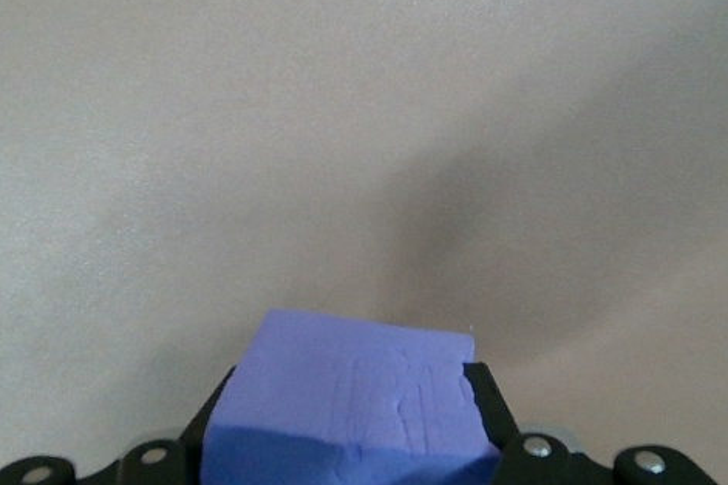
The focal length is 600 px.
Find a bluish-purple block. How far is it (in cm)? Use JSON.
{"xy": [345, 428], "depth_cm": 12.1}
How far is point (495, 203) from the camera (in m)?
0.230
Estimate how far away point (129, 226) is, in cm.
22.9
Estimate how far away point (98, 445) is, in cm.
24.3
